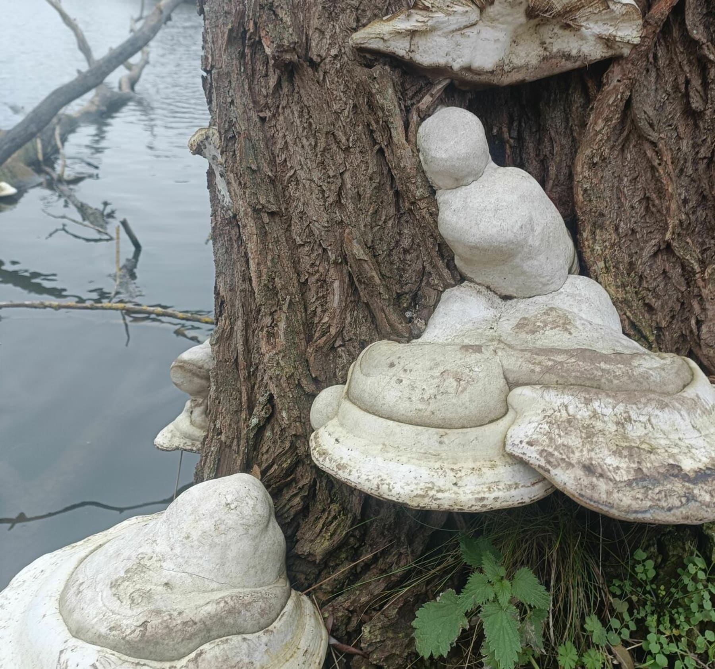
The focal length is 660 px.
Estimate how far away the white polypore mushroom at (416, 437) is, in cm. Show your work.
Edges: (312, 407), (552, 489)
Actual size ≈ 18.2 cm
Size in pixels = √((552 - 312)² + (489 - 407)²) = 254 px
Distance = focal length × actual size / size in pixels = 660 × 18.2 / 254 = 47.3 cm
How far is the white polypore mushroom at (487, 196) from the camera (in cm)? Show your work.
Edges: (444, 108), (535, 295)
Actual size ≈ 18.0 cm
Size in pixels = √((535 - 444)² + (295 - 108)²) = 208 px
Distance = focal length × actual size / size in pixels = 660 × 18.0 / 208 = 57.1 cm
